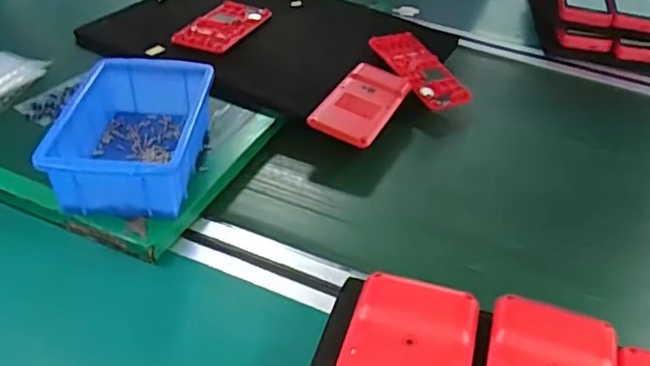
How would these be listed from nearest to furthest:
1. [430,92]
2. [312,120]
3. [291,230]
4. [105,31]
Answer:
[291,230] → [312,120] → [430,92] → [105,31]

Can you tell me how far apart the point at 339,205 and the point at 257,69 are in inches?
7.41

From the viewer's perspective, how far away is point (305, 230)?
473 millimetres

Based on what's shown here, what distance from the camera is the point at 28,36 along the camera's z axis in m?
1.045

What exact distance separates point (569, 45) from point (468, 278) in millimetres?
414

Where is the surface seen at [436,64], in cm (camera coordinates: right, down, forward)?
(12.2, -13.0, 63.5)

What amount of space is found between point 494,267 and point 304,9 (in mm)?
401

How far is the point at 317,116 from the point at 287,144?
41 mm

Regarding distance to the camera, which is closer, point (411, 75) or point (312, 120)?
point (312, 120)

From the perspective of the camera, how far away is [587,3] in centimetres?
74.6

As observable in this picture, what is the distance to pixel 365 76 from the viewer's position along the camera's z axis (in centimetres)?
58.4

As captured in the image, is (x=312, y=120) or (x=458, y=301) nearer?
(x=458, y=301)

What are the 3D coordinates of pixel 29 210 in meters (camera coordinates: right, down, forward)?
(-0.231, 0.022, 0.475)

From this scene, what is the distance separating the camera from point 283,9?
702 millimetres

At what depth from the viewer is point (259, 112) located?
21.71 inches

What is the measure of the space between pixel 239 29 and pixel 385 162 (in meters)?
0.237

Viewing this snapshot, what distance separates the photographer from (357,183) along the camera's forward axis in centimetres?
51.8

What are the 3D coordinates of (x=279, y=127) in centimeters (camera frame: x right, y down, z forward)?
(-4.2, -5.1, 54.0)

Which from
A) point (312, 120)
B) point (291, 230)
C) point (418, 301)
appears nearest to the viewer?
point (418, 301)

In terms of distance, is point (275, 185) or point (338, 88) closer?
point (275, 185)

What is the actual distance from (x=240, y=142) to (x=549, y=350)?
0.316m

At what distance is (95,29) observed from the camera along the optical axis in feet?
2.138

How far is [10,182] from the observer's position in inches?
18.92
